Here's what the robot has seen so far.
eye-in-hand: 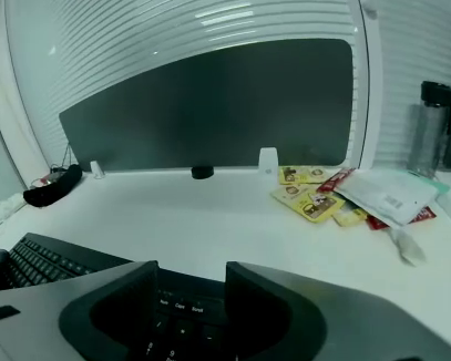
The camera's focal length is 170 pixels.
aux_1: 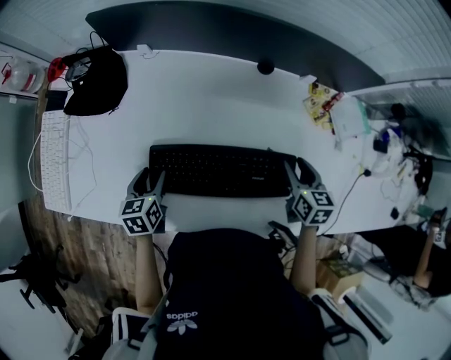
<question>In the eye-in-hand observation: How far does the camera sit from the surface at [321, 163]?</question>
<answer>34.5 cm</answer>
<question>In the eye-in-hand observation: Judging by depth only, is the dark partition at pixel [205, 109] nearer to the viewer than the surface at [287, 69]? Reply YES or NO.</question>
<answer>NO</answer>
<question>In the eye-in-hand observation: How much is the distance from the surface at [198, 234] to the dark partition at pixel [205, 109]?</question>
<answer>24.0 cm</answer>
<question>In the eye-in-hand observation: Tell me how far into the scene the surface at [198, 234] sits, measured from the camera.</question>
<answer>23.7 cm</answer>
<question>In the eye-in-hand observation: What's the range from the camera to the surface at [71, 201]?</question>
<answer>34.4 cm</answer>
